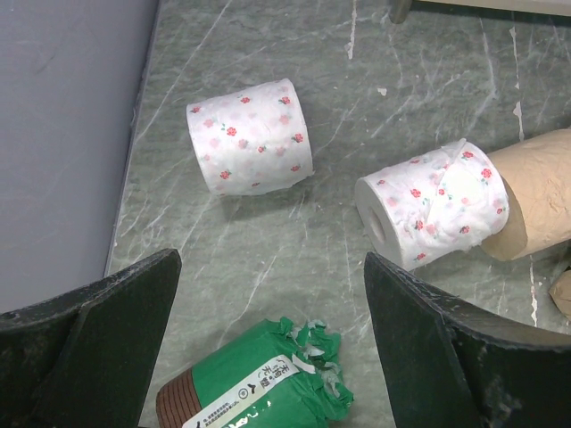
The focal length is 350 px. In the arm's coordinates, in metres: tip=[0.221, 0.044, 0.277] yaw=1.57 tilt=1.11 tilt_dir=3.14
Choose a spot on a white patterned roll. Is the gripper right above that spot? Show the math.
White patterned roll: at (248, 133)
Where the gripper would land: (289, 287)
Error right in the picture ≈ -0.040 m
Error up in the picture ≈ 0.145 m
Picture right, in the arm's axes = (cos(yaw), sin(yaw)) = (cos(1.57), sin(1.57)) = (0.001, 1.000)
Picture up, in the arm's axes = (-sin(yaw), cos(yaw)) = (-1.000, 0.001)
Move = error right · picture right + error up · picture up = -0.040 · (0.001, 1.000) + 0.145 · (-1.000, 0.001) = (-0.145, -0.040) m
Target = tip + move = (0.221, 0.044) + (-0.145, -0.040) = (0.076, 0.004) m
Distance to move = √((-0.145)² + (-0.040)²) = 0.150 m
Lined up (within 0.02 m)? 0.150 ≥ 0.02, so no
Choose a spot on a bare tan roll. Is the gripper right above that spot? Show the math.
Bare tan roll: at (533, 167)
Where the gripper would land: (289, 287)
Error right in the picture ≈ 0.236 m
Error up in the picture ≈ 0.108 m
Picture right, in the arm's axes = (cos(yaw), sin(yaw)) = (cos(1.57), sin(1.57)) = (0.001, 1.000)
Picture up, in the arm's axes = (-sin(yaw), cos(yaw)) = (-1.000, 0.001)
Move = error right · picture right + error up · picture up = 0.236 · (0.001, 1.000) + 0.108 · (-1.000, 0.001) = (-0.108, 0.236) m
Target = tip + move = (0.221, 0.044) + (-0.108, 0.236) = (0.113, 0.280) m
Distance to move = √((-0.108)² + 0.236²) = 0.260 m
Lined up (within 0.02 m)? 0.260 ≥ 0.02, so no
